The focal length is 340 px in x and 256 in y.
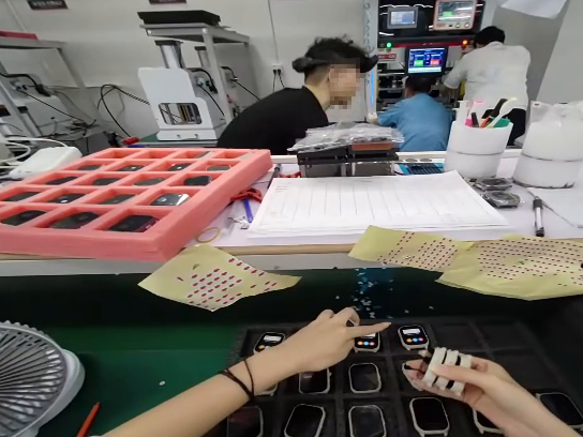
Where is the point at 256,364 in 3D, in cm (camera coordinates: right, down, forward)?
(-3.4, 19.5, 33.5)

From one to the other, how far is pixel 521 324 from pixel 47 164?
85.9cm

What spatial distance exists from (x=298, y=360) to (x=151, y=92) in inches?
96.82

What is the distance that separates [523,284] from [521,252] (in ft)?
0.217

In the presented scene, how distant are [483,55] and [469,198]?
228.9 cm

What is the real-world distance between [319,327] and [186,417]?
0.173m

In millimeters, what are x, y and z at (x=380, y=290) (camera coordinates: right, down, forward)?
(171, 181, 617)

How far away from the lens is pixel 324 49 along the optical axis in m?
1.183

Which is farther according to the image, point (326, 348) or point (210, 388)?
point (326, 348)

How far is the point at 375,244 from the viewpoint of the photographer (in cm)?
35.1

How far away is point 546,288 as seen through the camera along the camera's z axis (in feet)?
1.189

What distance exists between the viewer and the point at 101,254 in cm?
37.6

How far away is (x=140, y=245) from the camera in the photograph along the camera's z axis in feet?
1.177

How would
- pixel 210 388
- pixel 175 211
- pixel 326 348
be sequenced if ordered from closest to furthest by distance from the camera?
pixel 210 388, pixel 326 348, pixel 175 211

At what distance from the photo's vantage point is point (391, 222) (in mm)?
392

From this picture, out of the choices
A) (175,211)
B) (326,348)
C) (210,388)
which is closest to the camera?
(210,388)

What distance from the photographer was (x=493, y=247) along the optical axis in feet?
1.128

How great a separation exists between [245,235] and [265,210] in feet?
0.251

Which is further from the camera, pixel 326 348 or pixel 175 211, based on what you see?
pixel 175 211

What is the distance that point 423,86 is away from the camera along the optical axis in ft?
7.188

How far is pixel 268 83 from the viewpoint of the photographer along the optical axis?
10.364 feet

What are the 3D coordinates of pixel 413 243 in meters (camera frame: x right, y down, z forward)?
(0.132, 0.035, 0.350)
